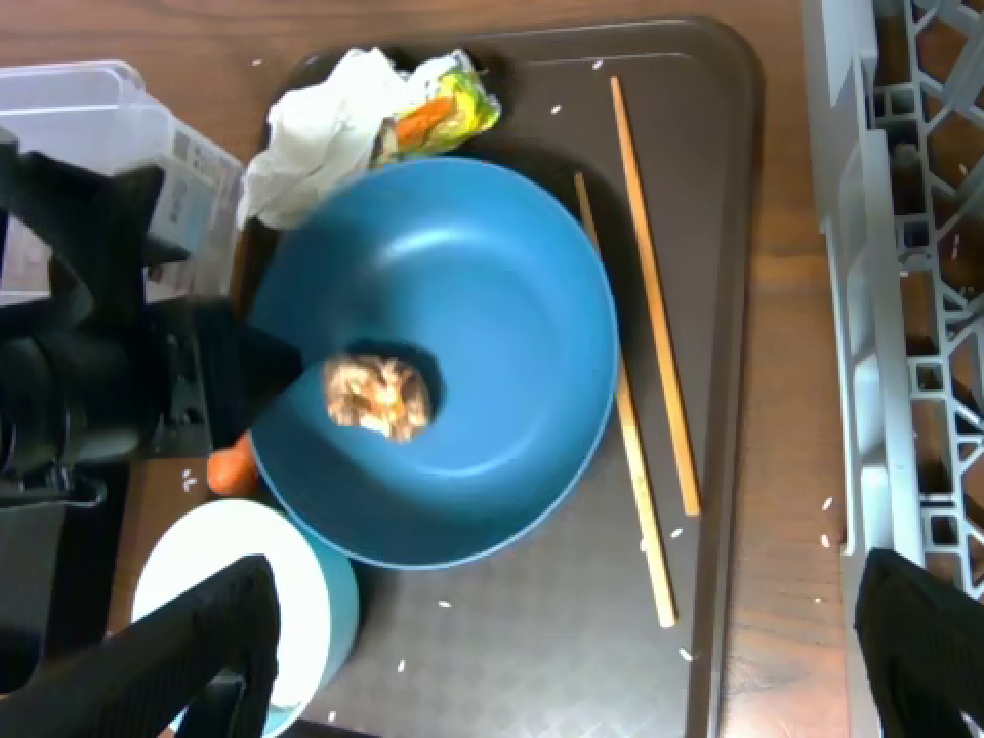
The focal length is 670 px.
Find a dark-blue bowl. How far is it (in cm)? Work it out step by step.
Pixel: (437, 269)
Edges: (431, 160), (438, 566)
Apparent span = √((438 - 431)² + (566 - 160)²) = 406 px
Actual span ≈ 21.0 cm
Depth = focal length × actual span / apparent span = 670 × 21.0 / 406 = 34.7 cm
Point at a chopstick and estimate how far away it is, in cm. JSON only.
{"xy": [659, 577], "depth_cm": 32.2}
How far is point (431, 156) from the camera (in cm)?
35.6
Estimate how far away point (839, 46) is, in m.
0.283
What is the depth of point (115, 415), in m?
0.251
